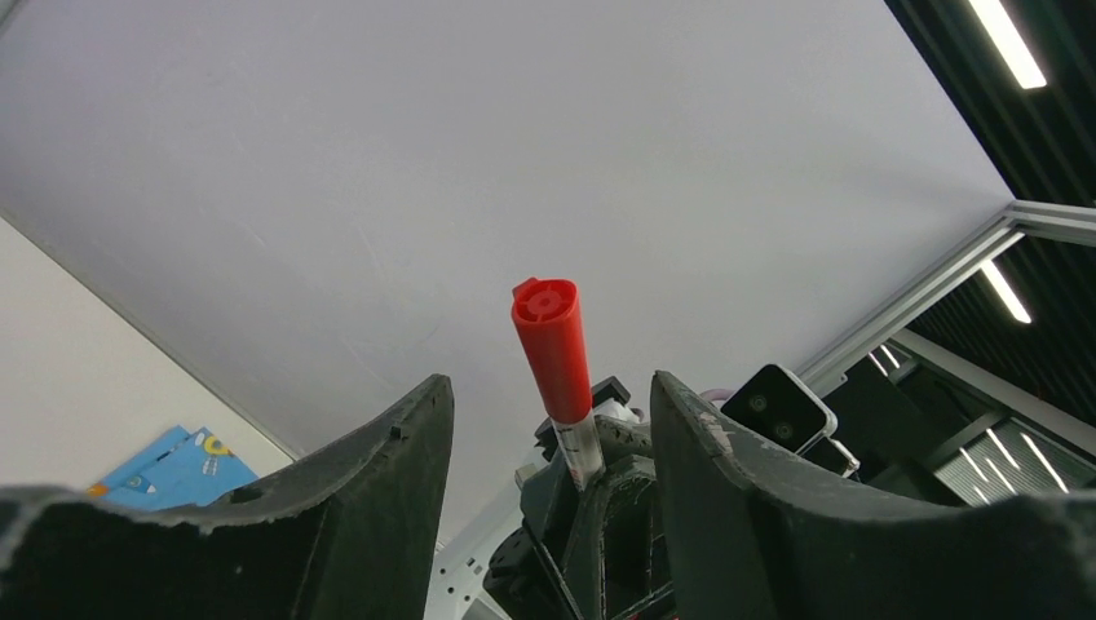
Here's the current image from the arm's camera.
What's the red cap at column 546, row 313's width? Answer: approximately 0.4 inches
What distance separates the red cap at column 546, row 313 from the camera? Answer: approximately 3.8 inches
